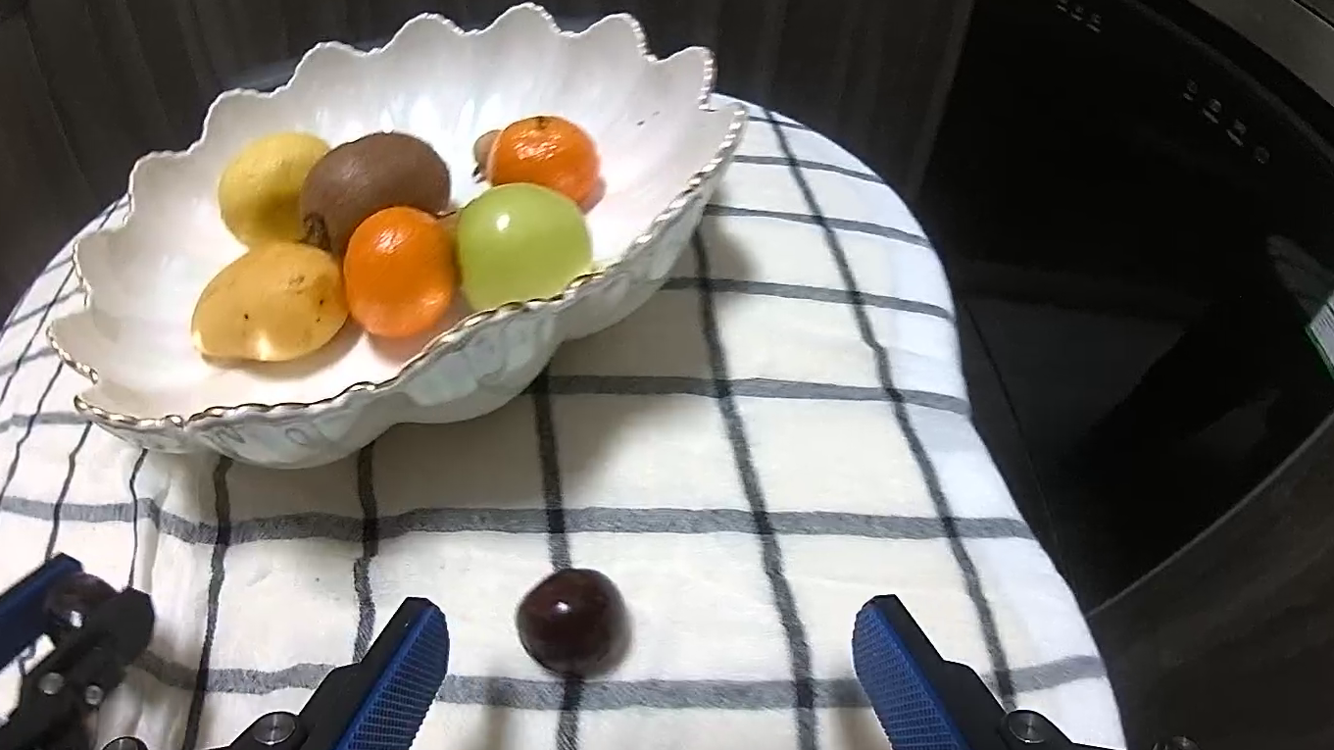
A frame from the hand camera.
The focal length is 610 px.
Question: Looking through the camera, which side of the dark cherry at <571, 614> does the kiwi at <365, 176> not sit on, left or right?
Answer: Right

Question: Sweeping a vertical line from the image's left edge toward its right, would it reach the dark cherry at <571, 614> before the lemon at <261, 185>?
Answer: No

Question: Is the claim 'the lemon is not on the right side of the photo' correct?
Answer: Yes

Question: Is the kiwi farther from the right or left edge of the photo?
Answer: Right

